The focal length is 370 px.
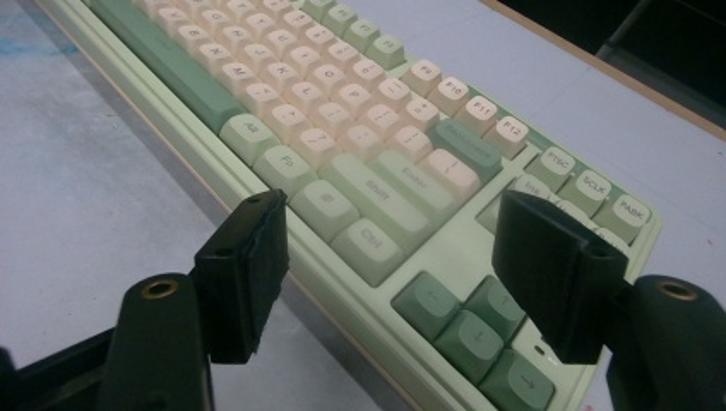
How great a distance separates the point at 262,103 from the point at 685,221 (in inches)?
10.75

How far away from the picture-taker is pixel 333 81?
188mm

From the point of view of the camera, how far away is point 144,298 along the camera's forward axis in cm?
6.5

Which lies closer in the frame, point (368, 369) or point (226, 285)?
point (226, 285)

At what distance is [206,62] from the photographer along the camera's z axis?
0.180m

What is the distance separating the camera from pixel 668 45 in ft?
4.129

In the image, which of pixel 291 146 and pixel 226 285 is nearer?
pixel 226 285

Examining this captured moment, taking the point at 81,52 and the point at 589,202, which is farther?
the point at 81,52

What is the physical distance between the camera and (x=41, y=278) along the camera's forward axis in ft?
0.417

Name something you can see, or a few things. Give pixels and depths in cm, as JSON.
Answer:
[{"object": "desk", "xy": [86, 197], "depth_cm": 15.0}]

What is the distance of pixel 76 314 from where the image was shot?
4.83 inches

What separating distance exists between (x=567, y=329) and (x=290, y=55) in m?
0.178

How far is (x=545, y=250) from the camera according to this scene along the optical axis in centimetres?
8.2

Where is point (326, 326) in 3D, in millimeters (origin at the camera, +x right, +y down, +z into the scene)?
(-14, 46, 141)

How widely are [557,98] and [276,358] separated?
0.298m

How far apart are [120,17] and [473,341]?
220 millimetres

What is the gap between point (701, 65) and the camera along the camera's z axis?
123.2 centimetres

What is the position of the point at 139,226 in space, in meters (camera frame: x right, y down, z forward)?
(-0.089, 0.009, 0.148)
